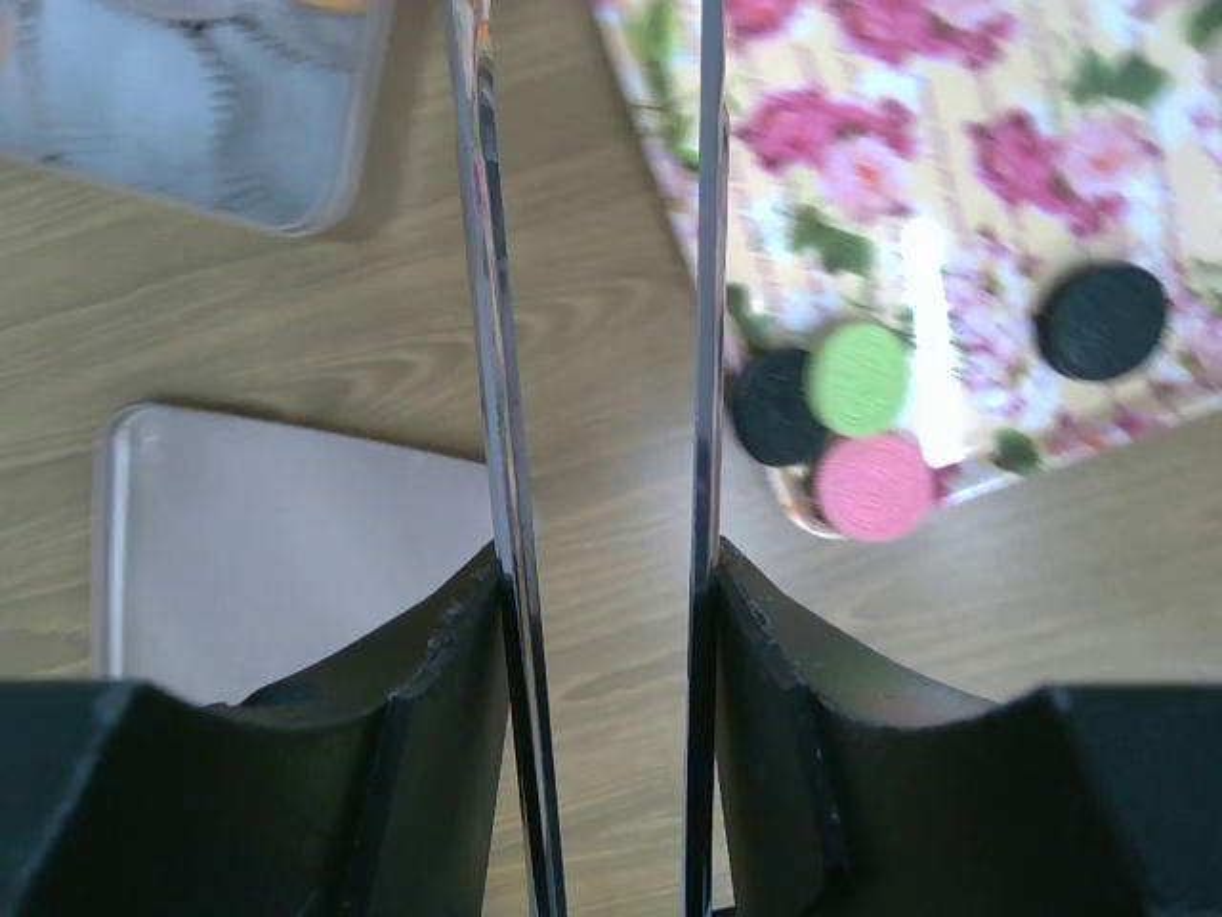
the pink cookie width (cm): 4.9
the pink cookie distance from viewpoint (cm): 29.7
